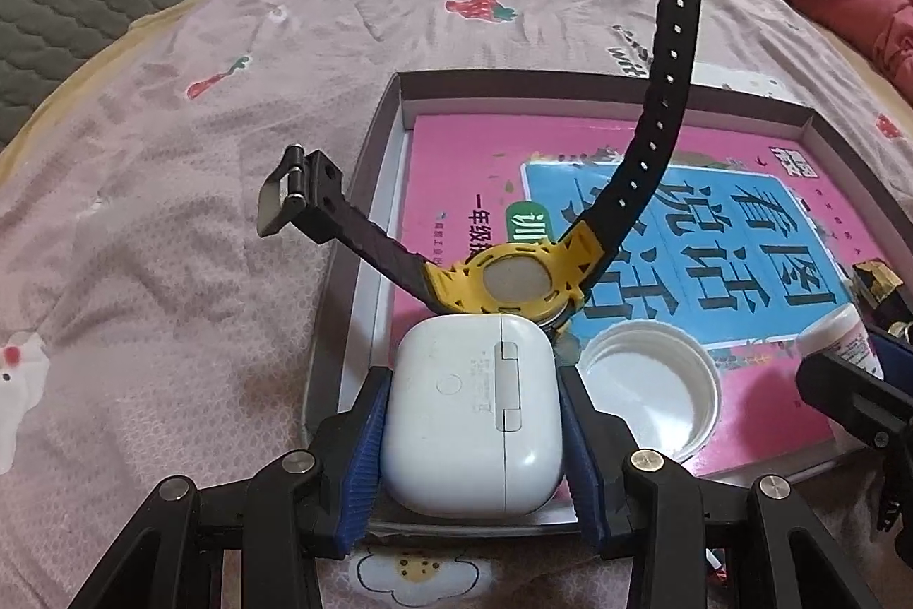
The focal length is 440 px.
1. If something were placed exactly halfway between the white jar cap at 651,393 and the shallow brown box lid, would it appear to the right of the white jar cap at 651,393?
no
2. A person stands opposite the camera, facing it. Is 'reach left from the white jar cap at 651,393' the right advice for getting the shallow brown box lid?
no
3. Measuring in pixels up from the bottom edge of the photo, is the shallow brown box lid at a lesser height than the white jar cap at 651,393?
no
